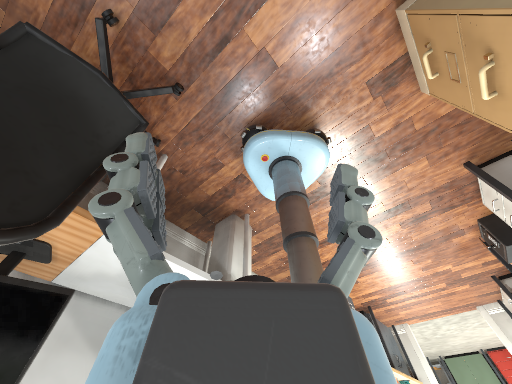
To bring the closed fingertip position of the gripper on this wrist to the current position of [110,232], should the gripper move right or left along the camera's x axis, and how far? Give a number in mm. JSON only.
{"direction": "left", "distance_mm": 48}

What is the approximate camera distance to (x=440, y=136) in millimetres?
1408

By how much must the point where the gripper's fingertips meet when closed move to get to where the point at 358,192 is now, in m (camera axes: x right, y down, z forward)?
(0.062, 0.016, -0.028)

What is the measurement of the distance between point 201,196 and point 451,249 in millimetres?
2650

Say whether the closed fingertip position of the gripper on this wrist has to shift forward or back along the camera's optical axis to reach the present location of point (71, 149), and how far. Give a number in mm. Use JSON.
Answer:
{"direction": "forward", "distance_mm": 507}

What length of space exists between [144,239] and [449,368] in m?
7.973

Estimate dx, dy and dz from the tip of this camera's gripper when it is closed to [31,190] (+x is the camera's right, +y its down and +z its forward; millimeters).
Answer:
(-524, 12, 354)

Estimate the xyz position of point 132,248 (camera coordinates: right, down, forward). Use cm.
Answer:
(-4.0, 1.8, 6.8)

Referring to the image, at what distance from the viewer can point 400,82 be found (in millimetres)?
1191

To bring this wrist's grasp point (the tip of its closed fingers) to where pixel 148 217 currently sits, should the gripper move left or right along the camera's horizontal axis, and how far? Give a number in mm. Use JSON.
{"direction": "left", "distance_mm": 45}

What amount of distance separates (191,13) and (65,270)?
137.4 centimetres

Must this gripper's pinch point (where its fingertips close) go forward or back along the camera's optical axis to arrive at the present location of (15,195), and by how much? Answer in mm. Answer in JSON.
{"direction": "forward", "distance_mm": 318}

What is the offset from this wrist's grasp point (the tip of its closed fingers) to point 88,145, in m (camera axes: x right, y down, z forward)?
(-0.551, -0.138, 0.557)

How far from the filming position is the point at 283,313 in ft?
0.106

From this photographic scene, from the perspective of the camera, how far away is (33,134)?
583 millimetres

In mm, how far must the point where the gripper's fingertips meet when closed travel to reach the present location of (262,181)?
1162

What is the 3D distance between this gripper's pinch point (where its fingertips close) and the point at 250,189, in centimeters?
153.7

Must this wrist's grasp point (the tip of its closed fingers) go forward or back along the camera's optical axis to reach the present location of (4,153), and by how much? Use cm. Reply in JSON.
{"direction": "forward", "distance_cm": 35.3}

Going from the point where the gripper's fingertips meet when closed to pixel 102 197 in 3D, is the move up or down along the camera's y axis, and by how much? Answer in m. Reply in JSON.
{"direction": "down", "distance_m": 0.018}

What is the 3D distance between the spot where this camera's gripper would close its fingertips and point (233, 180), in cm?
148.7
